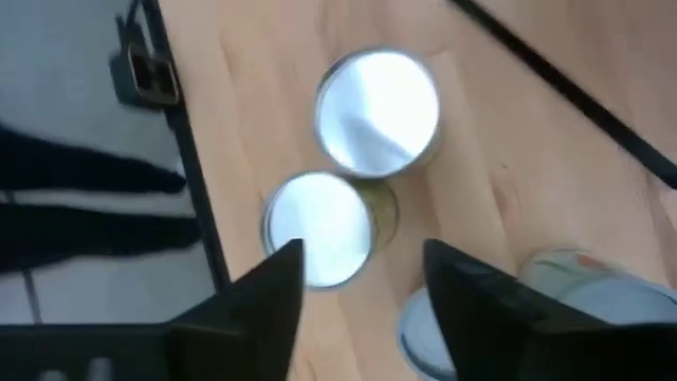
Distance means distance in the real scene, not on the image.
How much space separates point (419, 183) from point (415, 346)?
11.5cm

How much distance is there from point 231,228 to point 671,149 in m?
0.331

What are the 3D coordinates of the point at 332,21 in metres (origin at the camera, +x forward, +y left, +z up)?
(0.280, 0.002, 0.140)

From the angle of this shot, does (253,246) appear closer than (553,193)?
No

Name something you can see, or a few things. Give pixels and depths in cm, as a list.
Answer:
- neighbour (319, 227): 18.6 cm

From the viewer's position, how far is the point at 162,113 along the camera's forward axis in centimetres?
32.7

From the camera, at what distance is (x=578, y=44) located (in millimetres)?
226

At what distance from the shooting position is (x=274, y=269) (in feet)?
0.270

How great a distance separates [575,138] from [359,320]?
0.209 meters

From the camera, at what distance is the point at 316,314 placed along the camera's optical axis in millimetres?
296

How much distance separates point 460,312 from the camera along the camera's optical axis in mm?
84

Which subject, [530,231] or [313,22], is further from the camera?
[313,22]

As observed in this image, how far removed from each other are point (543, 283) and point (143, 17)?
407 millimetres

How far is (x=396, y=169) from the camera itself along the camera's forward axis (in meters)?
0.178

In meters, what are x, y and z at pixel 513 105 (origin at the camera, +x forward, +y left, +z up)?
(0.240, -0.125, 0.062)

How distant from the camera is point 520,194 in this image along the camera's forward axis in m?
0.241

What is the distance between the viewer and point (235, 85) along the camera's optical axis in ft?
1.024
